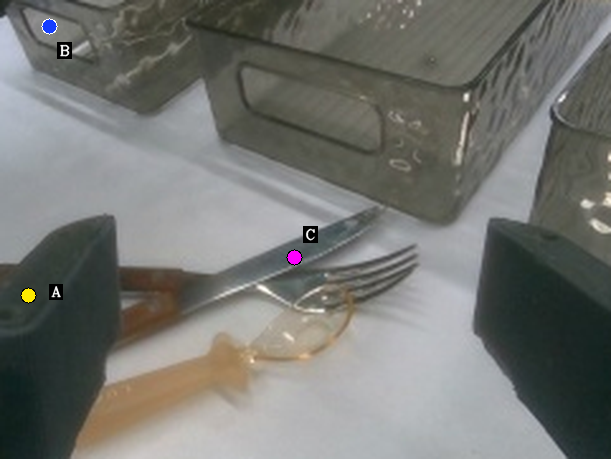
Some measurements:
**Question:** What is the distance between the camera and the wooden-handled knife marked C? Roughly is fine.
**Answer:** roughly 10 in

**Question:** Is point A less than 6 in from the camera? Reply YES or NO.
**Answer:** YES

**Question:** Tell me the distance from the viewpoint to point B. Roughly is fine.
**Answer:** roughly 14 in

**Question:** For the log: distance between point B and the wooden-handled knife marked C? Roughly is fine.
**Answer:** roughly 10 in

